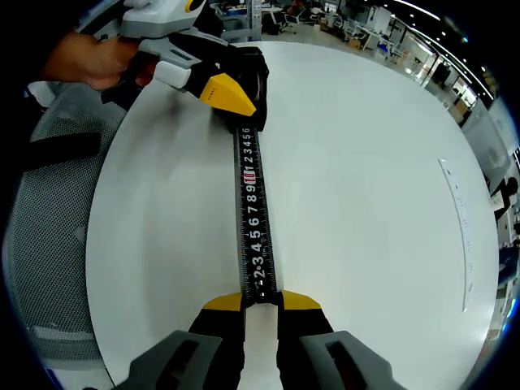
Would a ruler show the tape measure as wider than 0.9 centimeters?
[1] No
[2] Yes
[2] Yes
